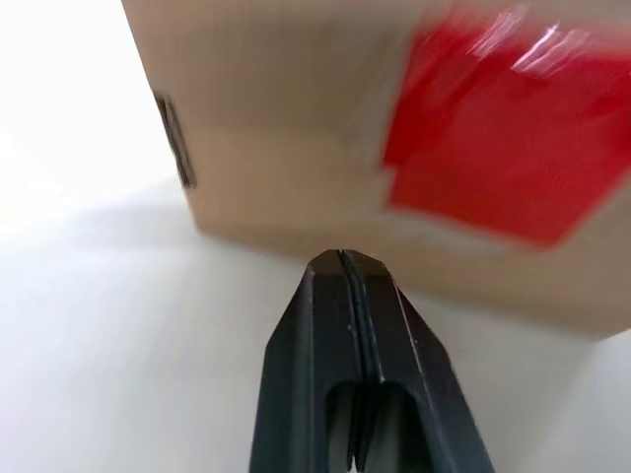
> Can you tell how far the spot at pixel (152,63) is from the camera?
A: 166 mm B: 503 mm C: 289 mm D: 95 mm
D
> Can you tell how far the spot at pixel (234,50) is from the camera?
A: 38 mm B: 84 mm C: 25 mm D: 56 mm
B
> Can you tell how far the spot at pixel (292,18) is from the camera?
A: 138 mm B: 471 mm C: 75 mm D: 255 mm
C
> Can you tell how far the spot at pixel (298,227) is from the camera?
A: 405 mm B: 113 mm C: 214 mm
B
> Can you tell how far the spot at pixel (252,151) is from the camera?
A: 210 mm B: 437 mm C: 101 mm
C
